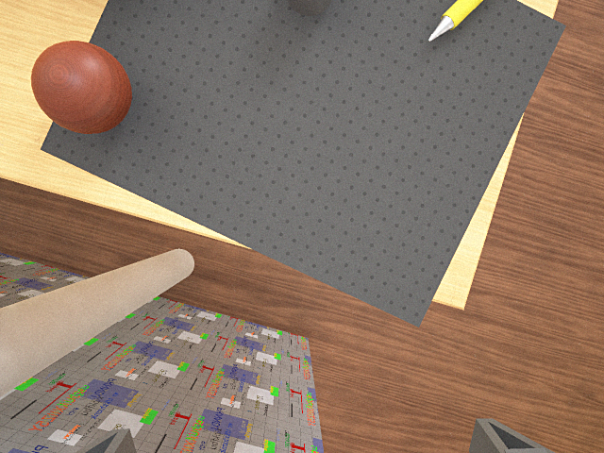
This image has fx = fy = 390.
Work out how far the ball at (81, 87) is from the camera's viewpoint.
approximately 9 in

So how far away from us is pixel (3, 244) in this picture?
approximately 45 in

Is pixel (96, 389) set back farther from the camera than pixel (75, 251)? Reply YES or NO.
NO

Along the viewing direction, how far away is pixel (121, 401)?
approximately 24 in

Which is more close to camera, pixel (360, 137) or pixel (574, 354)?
pixel (360, 137)

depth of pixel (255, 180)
approximately 11 in

